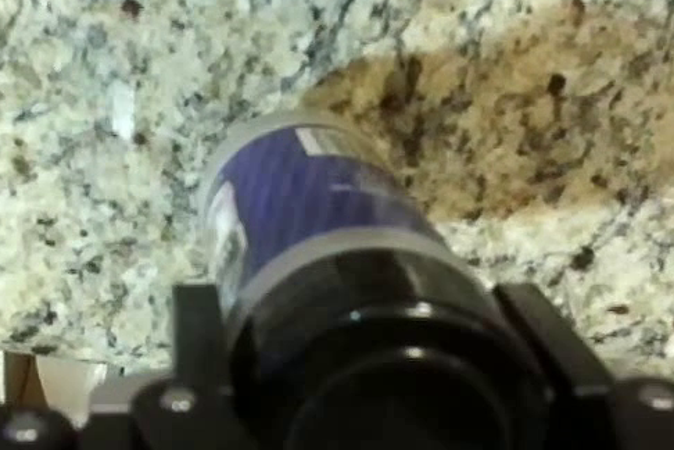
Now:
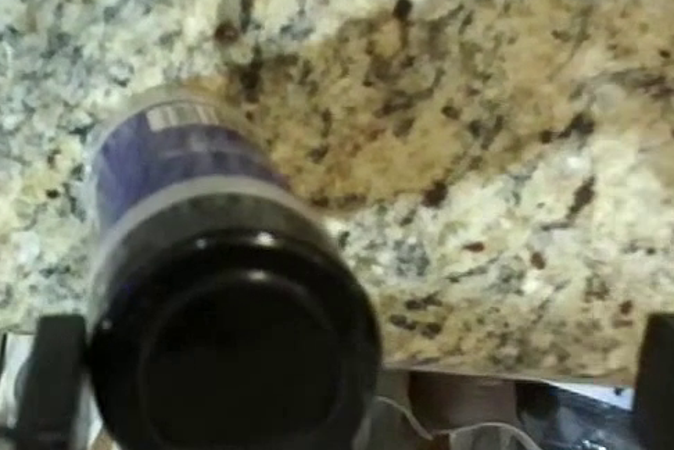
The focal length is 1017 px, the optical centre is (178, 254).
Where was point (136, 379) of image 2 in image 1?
moved
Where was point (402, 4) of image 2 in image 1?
[556, 81]
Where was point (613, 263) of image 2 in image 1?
out of view
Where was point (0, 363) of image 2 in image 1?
hidden
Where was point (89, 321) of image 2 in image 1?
moved
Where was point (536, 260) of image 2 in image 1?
out of view
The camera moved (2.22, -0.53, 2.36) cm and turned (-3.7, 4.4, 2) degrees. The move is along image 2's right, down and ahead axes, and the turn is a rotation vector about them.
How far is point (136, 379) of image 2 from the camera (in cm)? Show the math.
Same point in image 1: it moved, so can't triangulate
Estimated depth ≈ 15.4 cm
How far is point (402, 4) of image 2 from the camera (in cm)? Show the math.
Same point in image 1: (556, 81)
Lens distortion: small
Without the rotation = (556, 81) rotated by (3.7, -4.4, -2) degrees = (467, 6)
Disparity in x = 467 − 402 = 65 px
Pixels from centre = 467 − 178 = 289 px
Depth = (focal length × move right − pixels from centre × move ahead) ÷ disparity = (1017 × 2.22 − 289 × 2.36) ÷ 65 = (2257.74 − 682.04) ÷ 65 = 1575.7 ÷ 65 = 24.2 cm
